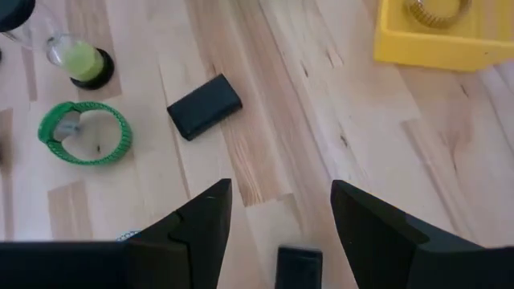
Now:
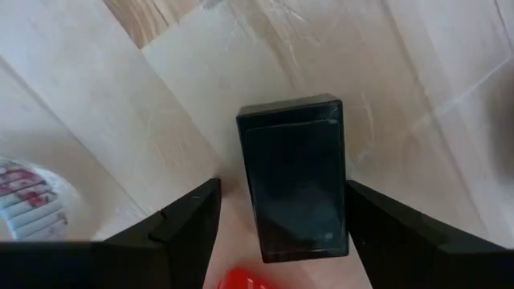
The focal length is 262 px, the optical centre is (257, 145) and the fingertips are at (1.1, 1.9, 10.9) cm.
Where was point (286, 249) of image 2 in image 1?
out of view
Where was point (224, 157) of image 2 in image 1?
[267, 260]
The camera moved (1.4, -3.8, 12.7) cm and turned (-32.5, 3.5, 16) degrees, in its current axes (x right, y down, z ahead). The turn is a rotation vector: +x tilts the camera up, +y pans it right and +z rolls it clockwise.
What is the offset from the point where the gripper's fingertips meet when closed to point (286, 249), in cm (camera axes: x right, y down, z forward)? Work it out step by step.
Same point in image 1: out of view, so can't triangulate
Depth by eye ~ 9.7 cm
Right of the camera = (x - centre x) * depth / focal length = (286 - 257) * 9.7 / 262 = 1.1 cm
Down from the camera = (y - centre y) * depth / focal length = (249 - 145) * 9.7 / 262 = 3.9 cm
From the fingertips = (right, down, depth) - fingertips = (1.1, 3.9, 9.7) - (1.1, 1.9, 10.9) = (0.0, 2.0, -1.2) cm
Between the fingers? maybe
